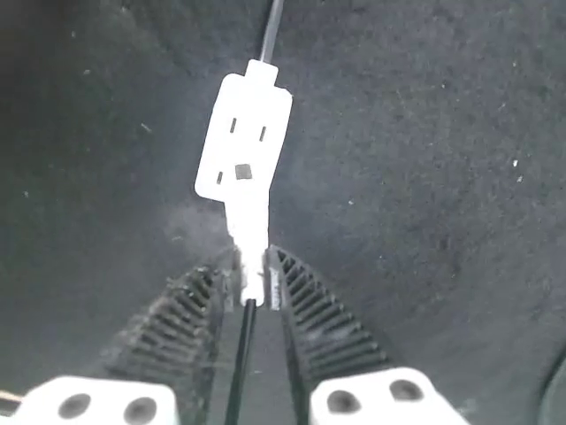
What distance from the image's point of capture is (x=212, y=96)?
0.549ft

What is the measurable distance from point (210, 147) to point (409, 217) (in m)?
0.101

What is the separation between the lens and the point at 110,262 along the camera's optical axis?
0.187 metres

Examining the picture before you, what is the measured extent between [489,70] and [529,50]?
19mm

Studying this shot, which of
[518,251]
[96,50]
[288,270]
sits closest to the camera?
[288,270]

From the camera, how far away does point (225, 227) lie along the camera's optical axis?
186 mm

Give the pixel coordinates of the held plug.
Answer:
[251, 239]

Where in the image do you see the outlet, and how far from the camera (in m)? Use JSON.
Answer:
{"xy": [244, 146], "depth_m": 0.155}

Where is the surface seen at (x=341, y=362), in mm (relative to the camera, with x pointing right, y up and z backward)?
(13, -33, -85)

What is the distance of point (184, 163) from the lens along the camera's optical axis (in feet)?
0.575

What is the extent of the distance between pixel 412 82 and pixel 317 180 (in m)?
0.058

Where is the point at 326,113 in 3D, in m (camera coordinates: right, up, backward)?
(0.021, 0.040, -0.174)

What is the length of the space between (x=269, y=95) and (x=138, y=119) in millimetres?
57

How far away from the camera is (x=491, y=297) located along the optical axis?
211mm

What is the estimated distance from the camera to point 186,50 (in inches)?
6.33

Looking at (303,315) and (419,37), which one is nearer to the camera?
(303,315)

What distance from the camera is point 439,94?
175 millimetres

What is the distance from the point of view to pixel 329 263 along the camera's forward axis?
197mm

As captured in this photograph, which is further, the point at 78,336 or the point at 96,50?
the point at 78,336
